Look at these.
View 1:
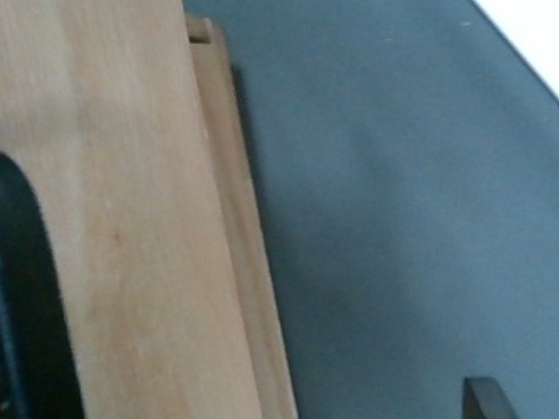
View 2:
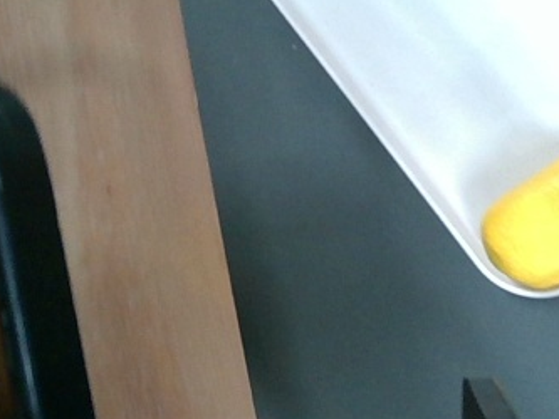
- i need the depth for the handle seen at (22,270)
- 11.2 centimetres
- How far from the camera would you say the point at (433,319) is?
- 36.8 centimetres
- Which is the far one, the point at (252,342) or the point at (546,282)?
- the point at (252,342)
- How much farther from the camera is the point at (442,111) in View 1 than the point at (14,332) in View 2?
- 23.3 centimetres
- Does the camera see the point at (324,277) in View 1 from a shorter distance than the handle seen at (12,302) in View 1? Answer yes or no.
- no
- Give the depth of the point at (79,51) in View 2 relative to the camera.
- 18.0 centimetres
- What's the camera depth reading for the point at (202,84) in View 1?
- 37.6 centimetres
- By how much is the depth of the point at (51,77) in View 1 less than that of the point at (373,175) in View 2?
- 19.7 centimetres
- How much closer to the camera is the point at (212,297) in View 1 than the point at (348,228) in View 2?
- 17.0 centimetres
